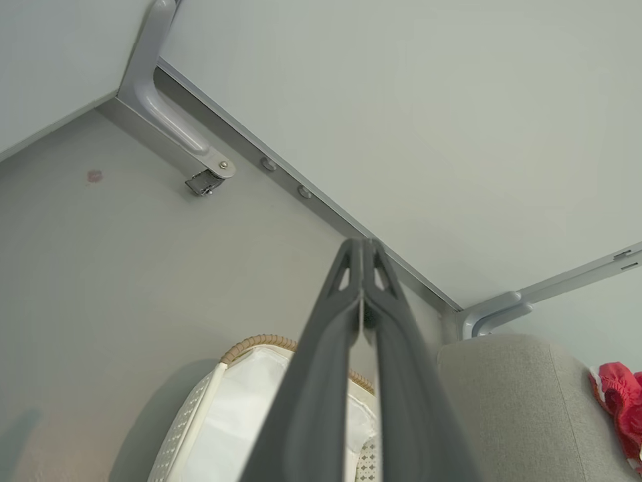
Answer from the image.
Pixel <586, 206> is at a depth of 597 millimeters.
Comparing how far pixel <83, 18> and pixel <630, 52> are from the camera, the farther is pixel <630, 52>.
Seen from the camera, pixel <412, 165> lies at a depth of 625 millimeters.
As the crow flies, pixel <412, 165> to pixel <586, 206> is 366 millimeters.
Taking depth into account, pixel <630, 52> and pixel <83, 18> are 698 millimeters apart.
